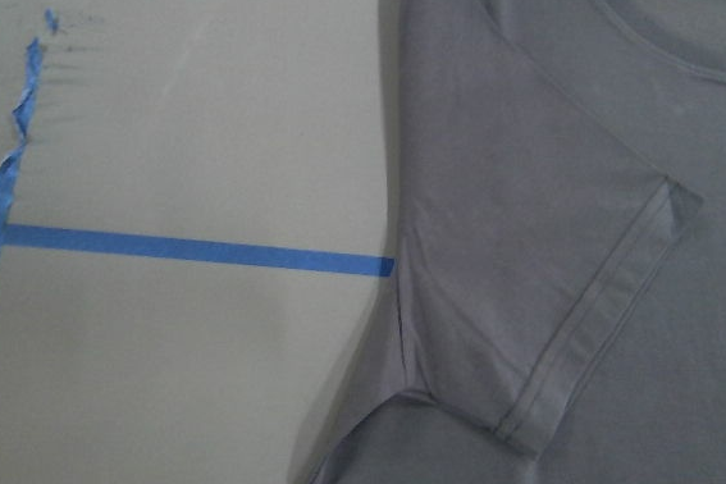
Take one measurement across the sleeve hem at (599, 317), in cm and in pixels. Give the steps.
Actual size ≈ 2.7 cm
Opposite edges: (576, 302), (619, 330)
Size in pixels = √((619 − 576)² + (330 − 302)²) = 51 px
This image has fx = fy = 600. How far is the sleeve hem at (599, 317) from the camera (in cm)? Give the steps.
Distance = focal length × actual size / size in pixels = 600 × 2.7 / 51 = 31.8 cm
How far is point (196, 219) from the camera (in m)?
0.286
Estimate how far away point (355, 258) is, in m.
0.292
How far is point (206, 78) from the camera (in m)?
0.304
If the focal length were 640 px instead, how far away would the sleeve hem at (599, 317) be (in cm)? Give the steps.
Distance = focal length × actual size / size in pixels = 640 × 2.7 / 51 = 33.9 cm
